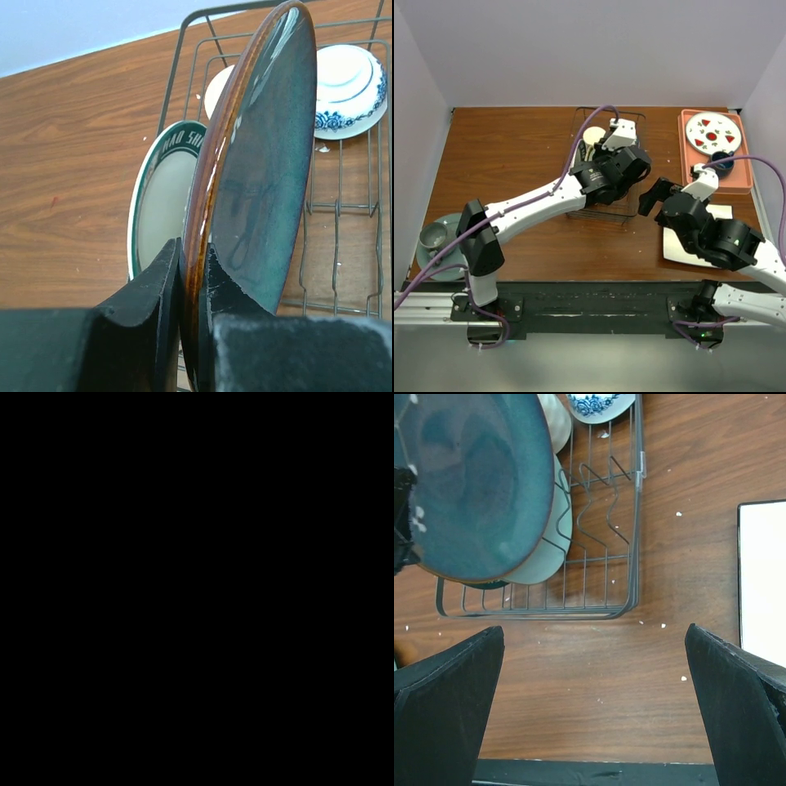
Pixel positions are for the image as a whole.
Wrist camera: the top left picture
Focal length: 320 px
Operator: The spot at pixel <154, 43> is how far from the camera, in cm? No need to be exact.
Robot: Roughly 56 cm
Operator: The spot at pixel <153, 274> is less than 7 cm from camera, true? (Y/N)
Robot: N
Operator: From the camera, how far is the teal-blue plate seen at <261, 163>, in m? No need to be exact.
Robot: Roughly 0.20 m
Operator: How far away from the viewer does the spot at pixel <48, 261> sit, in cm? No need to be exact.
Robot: Roughly 48 cm
